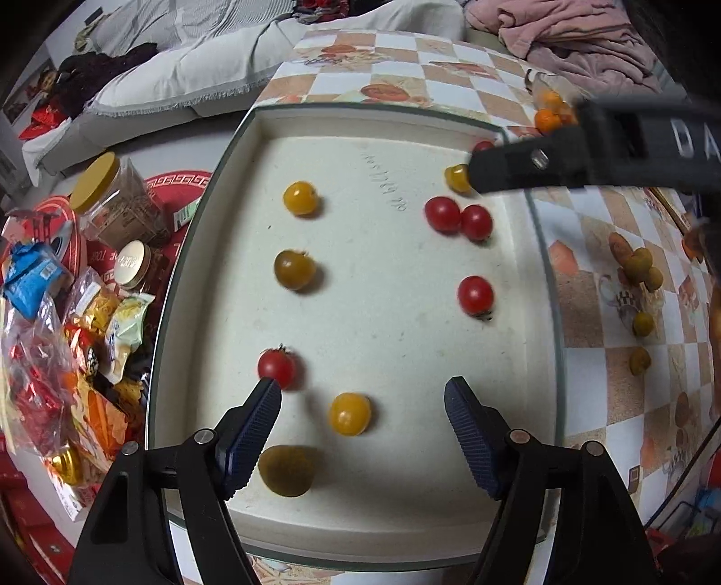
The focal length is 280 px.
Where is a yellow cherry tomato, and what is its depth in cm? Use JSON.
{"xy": [349, 415], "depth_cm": 12.0}
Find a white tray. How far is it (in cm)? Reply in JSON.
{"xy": [394, 496], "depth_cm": 12.3}
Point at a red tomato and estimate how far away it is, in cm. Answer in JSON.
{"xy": [441, 210], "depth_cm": 15.7}
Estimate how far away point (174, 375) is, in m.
0.125
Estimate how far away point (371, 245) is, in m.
0.167
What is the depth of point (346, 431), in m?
0.119
